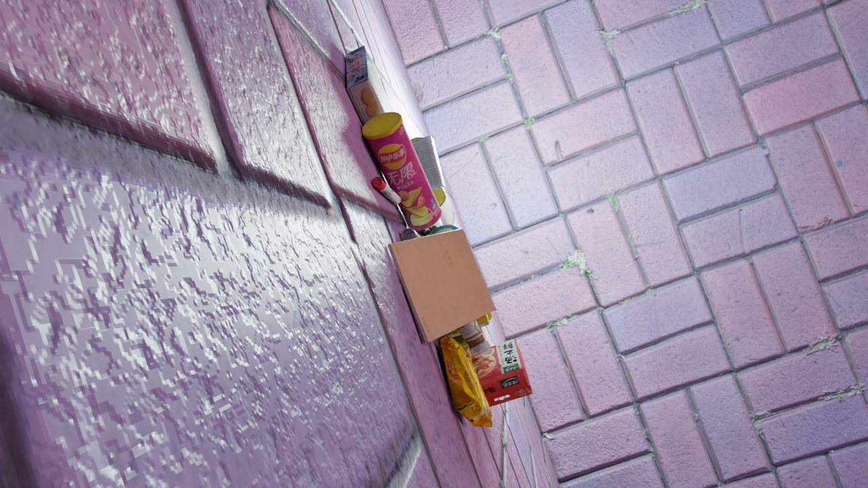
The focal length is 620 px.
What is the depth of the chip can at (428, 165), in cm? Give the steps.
Opposite edges: (414, 137), (443, 204)
True size across the line of sight ~ 17.6 cm
Size in pixels = sqrt((443 - 414)**2 + (204 - 137)**2) = 73 px
Distance = focal length * true size / size in pixels = 620 * 17.6 / 73 = 149.5 cm
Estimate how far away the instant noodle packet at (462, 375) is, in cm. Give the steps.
Opposite edges: (445, 335), (480, 426)
True size across the line of sight ~ 15.2 cm
Size in pixels = sqrt((480 - 445)**2 + (426 - 335)**2) = 97 px
Distance = focal length * true size / size in pixels = 620 * 15.2 / 97 = 97.2 cm
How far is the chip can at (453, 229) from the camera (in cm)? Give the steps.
Opposite edges: (439, 226), (489, 321)
True size across the line of sight ~ 21.5 cm
Size in pixels = sqrt((489 - 439)**2 + (321 - 226)**2) = 107 px
Distance = focal length * true size / size in pixels = 620 * 21.5 / 107 = 124.6 cm
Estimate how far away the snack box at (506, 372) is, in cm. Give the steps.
Opposite edges: (492, 346), (511, 400)
True size across the line of sight ~ 10.6 cm
Size in pixels = sqrt((511 - 492)**2 + (400 - 346)**2) = 57 px
Distance = focal length * true size / size in pixels = 620 * 10.6 / 57 = 115.3 cm
